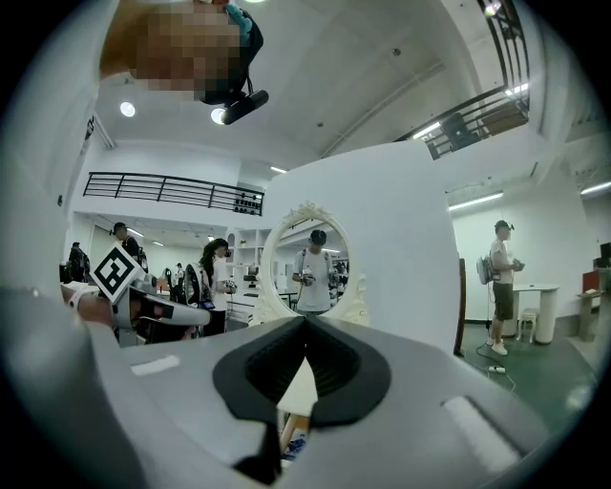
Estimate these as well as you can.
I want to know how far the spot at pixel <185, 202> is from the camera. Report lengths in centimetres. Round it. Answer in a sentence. The range from the camera to the spot at pixel <185, 202> is 311 centimetres.
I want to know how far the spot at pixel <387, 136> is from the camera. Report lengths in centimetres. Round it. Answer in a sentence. The range from the camera to the spot at pixel <387, 136> is 390 centimetres.
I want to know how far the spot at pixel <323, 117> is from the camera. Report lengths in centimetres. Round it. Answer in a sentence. The range from the camera to the spot at pixel <323, 117> is 354 centimetres.
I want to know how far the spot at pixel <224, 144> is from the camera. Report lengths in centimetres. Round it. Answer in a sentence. The range from the camera to the spot at pixel <224, 144> is 361 centimetres.
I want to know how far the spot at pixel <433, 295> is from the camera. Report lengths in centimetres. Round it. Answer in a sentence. The range from the camera to the spot at pixel <433, 295> is 58 centimetres.
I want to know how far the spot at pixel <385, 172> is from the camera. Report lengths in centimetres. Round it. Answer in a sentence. The range from the camera to the spot at pixel <385, 172> is 90 centimetres.
